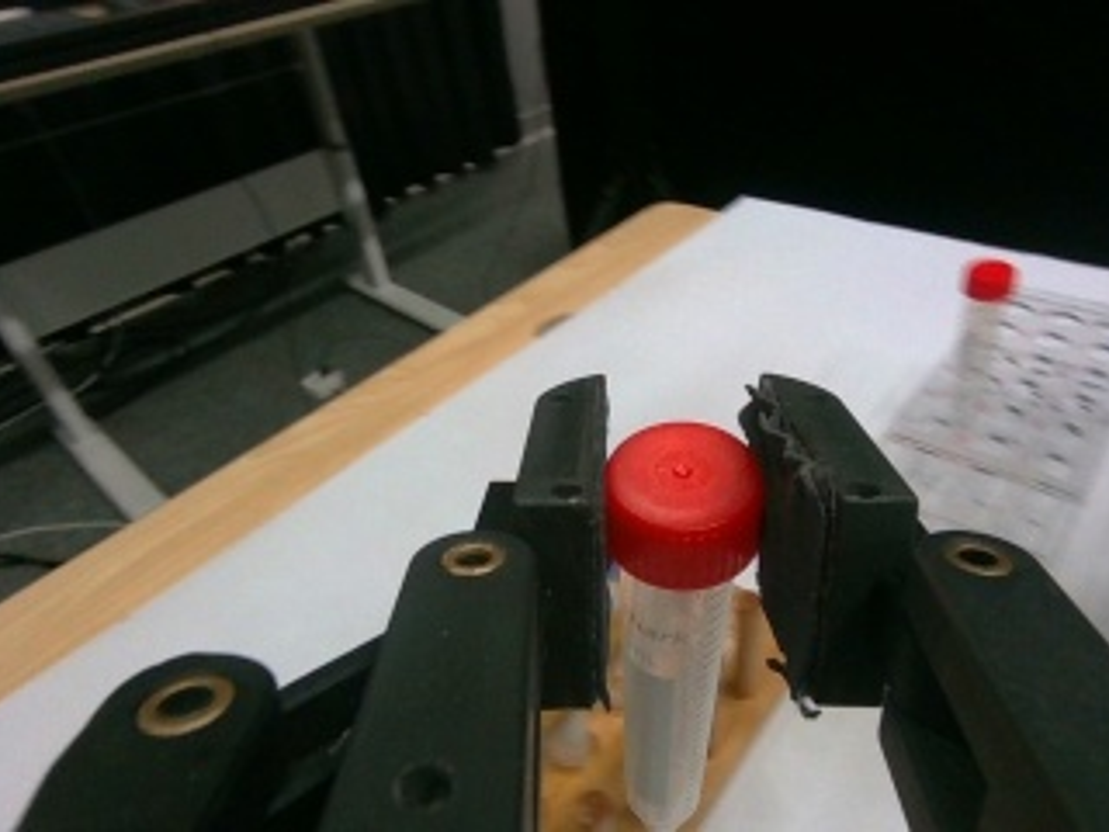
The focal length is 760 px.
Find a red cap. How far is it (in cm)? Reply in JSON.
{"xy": [684, 480], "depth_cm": 9.3}
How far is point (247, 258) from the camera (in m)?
2.11
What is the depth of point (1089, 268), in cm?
55.6
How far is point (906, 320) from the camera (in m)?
0.53
